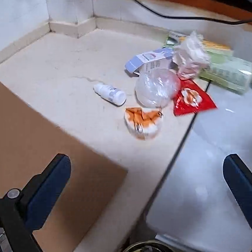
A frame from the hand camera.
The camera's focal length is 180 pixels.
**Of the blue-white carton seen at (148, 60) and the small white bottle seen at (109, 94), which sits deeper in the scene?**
blue-white carton

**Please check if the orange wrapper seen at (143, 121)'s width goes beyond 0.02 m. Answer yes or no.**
Yes

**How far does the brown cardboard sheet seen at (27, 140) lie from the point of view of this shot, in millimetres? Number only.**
240

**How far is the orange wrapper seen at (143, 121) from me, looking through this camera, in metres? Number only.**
0.26

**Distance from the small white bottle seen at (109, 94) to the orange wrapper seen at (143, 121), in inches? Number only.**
3

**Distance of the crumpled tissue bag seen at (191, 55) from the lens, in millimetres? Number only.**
305

